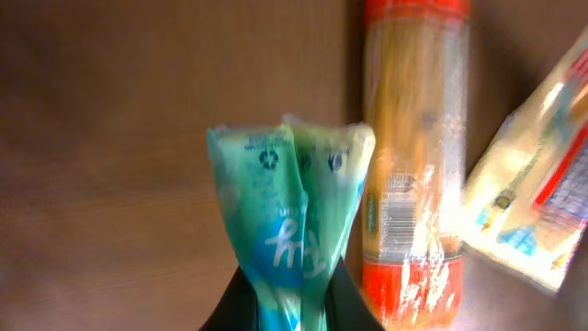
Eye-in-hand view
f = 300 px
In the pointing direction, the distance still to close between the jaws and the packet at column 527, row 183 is 7 inches.
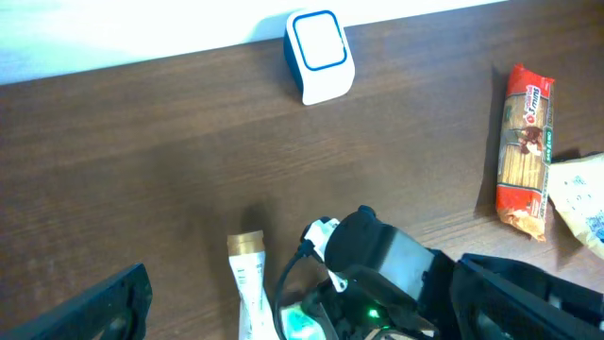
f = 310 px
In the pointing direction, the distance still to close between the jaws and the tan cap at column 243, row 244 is 9 inches.
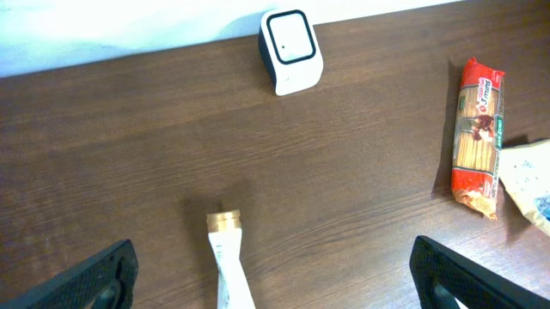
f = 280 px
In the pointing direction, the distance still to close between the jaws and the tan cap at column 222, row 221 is 9 inches.
